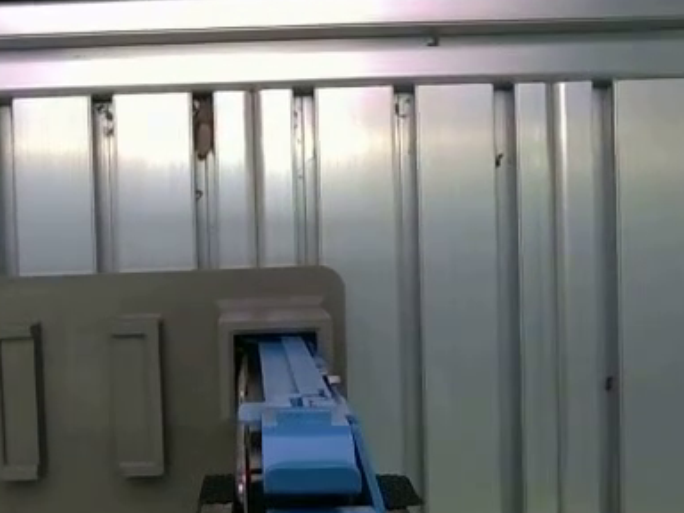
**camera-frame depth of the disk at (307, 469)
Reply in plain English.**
The disk at (307, 469) lies at roughly 12.9cm from the camera.

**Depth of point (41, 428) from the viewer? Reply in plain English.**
The camera sees point (41, 428) at a depth of 26.0cm.

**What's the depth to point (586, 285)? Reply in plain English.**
The distance between the camera and point (586, 285) comes out to 29.9cm.

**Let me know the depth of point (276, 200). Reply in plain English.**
Point (276, 200) has a depth from the camera of 28.1cm.

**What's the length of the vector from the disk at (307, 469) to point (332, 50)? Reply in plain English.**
The 3D distance between the disk at (307, 469) and point (332, 50) comes to 19.4cm.

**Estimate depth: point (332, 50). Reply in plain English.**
The camera sees point (332, 50) at a depth of 28.1cm.

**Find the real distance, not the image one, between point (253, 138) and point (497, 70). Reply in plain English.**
Going straight from point (253, 138) to point (497, 70) covers 10.1cm.

